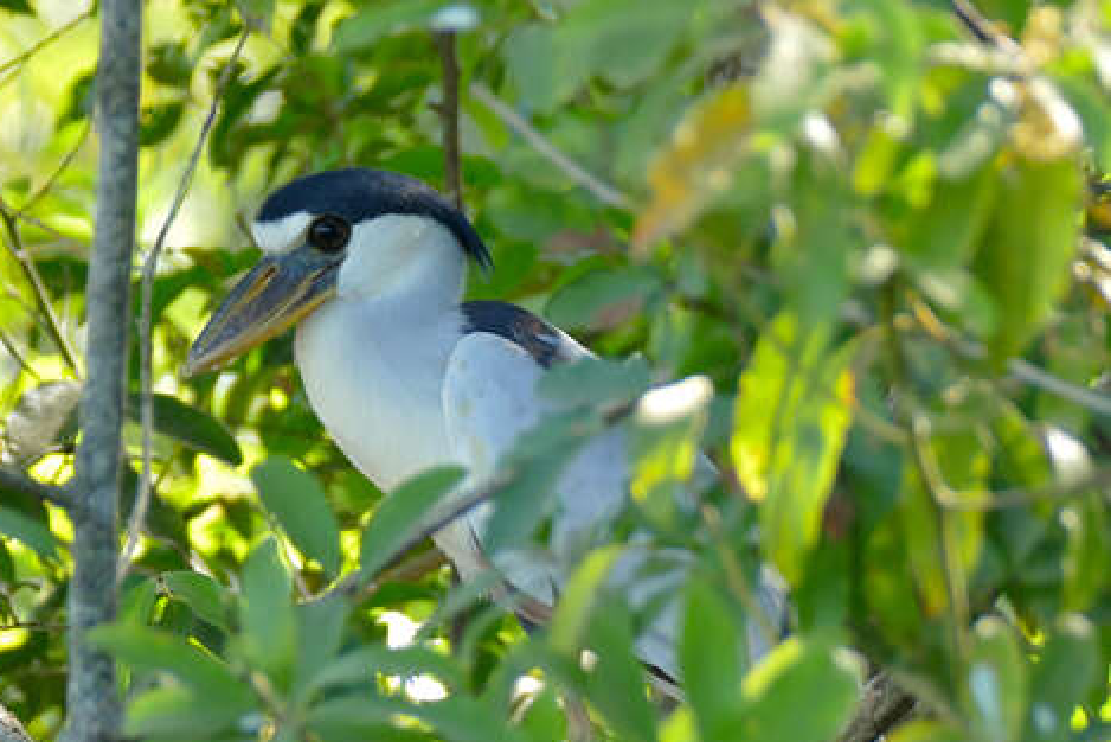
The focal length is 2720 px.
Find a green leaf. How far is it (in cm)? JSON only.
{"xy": [792, 435], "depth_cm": 124.8}
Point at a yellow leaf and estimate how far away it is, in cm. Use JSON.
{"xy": [695, 164], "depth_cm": 119.1}
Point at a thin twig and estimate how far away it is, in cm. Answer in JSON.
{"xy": [145, 314], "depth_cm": 155.1}
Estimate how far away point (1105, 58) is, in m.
1.212
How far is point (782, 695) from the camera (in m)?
1.199
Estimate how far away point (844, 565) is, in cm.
132.9
